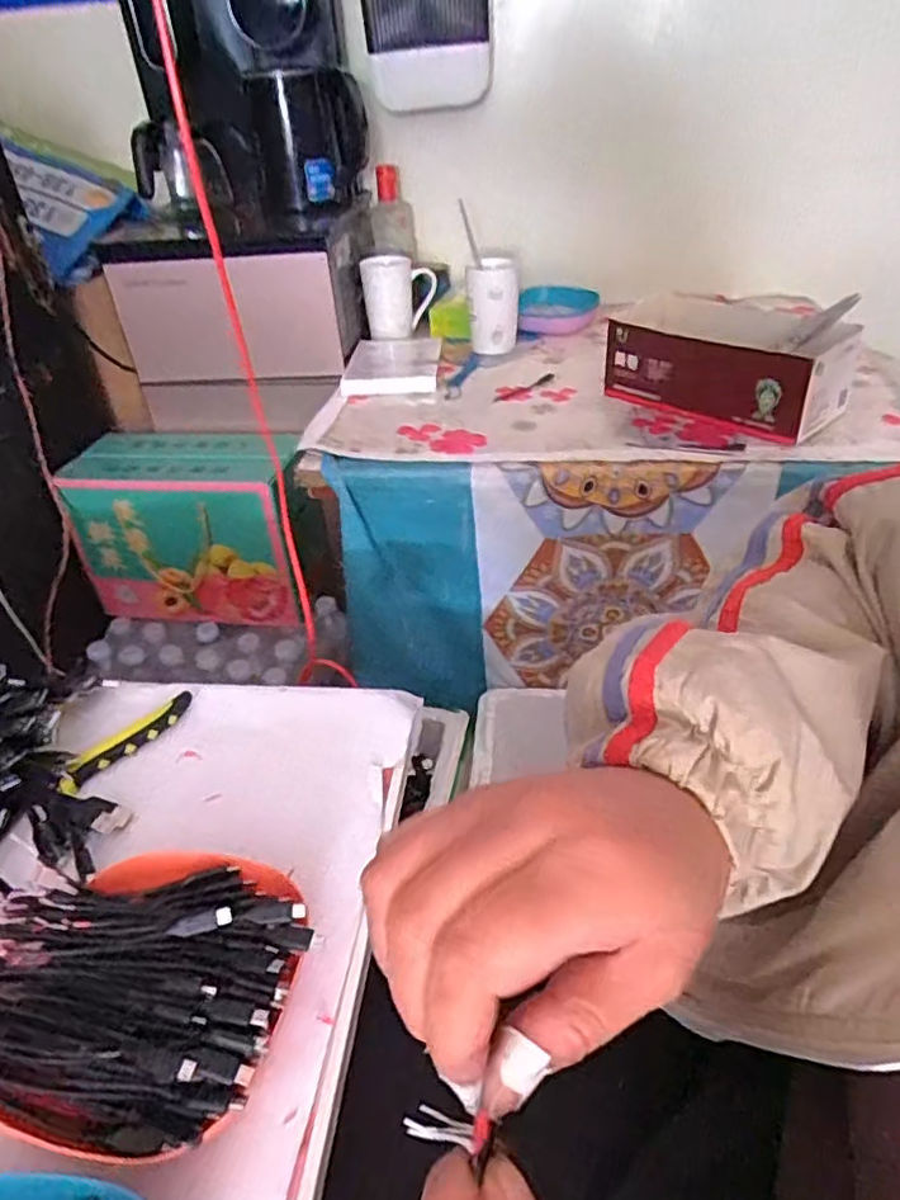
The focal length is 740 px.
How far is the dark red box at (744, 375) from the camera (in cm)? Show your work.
Opposite edges: (605, 373), (847, 396)
Physical size ≈ 28.0 cm
Apparent size = √((847 - 605)² + (396 - 373)²) = 243 px
Depth = focal length × physical size / apparent size = 740 × 28.0 / 243 = 85.3 cm
